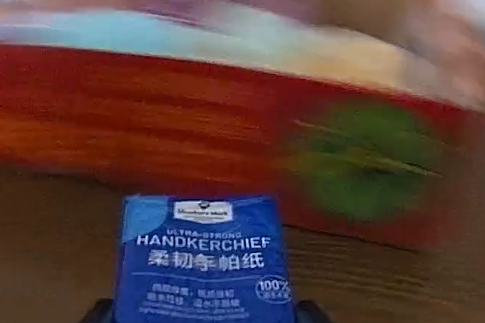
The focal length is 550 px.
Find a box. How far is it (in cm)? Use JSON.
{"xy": [95, 108], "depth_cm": 22.8}
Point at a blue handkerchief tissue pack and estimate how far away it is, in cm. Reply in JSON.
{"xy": [206, 300], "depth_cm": 13.1}
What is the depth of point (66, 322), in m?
0.186
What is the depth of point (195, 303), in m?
0.130
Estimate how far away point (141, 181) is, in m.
0.245
